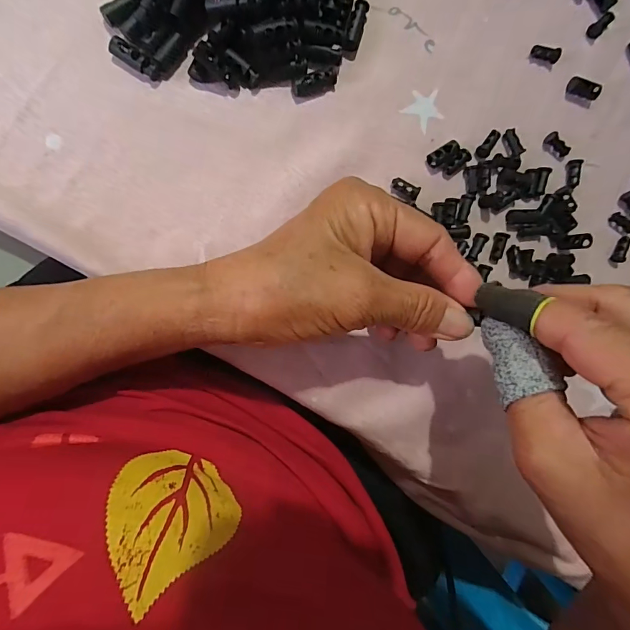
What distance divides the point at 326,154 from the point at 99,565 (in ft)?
0.694

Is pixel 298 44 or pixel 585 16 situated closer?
pixel 298 44

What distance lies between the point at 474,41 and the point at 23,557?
32.2 centimetres

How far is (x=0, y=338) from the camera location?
17.2 centimetres

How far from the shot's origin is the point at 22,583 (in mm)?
117

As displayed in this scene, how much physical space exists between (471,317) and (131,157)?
19.2 centimetres

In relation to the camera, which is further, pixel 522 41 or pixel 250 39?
pixel 522 41

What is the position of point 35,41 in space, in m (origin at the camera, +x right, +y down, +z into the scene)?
(-0.141, -0.138, 0.202)

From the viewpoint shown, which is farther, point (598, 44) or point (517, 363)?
point (598, 44)

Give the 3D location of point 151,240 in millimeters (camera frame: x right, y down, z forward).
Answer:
(-88, -40, 217)

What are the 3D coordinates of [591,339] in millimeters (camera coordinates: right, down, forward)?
(97, 9, 141)

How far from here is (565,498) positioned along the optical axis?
0.147 meters

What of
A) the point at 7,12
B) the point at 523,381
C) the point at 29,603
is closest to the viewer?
the point at 29,603

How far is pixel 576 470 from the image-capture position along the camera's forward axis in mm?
145

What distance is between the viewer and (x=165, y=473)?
16.4cm

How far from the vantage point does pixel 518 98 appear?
0.809 feet

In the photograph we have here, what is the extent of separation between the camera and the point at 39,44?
0.664 ft

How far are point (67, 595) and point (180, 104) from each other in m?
0.218

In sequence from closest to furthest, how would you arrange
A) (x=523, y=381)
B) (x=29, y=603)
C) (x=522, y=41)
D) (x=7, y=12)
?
(x=29, y=603)
(x=523, y=381)
(x=7, y=12)
(x=522, y=41)

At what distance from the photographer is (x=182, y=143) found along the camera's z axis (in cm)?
21.6

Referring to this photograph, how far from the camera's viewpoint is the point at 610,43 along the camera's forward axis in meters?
0.252

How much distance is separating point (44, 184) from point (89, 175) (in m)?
0.023

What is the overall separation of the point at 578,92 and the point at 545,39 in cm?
3.9
